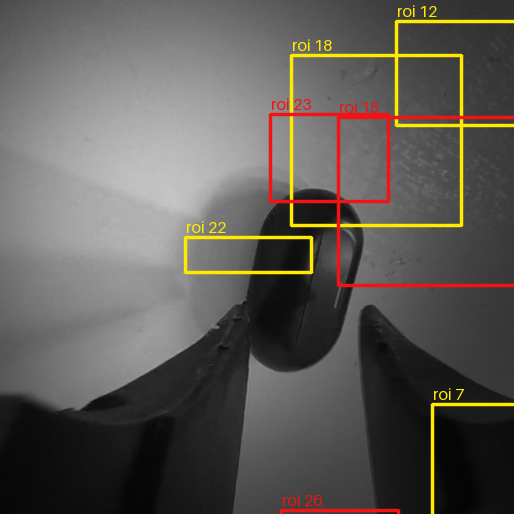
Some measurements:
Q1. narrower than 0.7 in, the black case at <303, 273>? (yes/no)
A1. No.

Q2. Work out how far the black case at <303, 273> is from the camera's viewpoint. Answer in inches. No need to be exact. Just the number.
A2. 6

